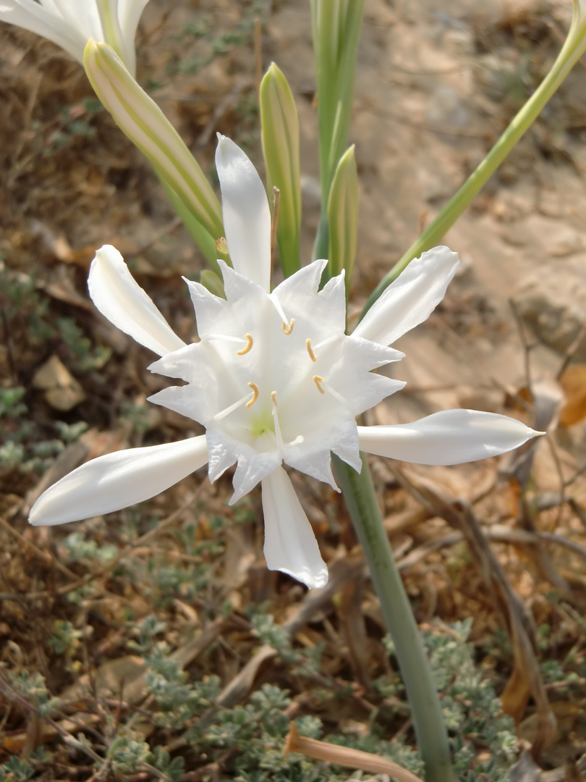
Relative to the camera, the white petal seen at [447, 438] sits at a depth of nine inches.
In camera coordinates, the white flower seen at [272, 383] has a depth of ten inches.
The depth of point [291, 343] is nine inches.
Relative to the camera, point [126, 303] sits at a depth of nine inches.
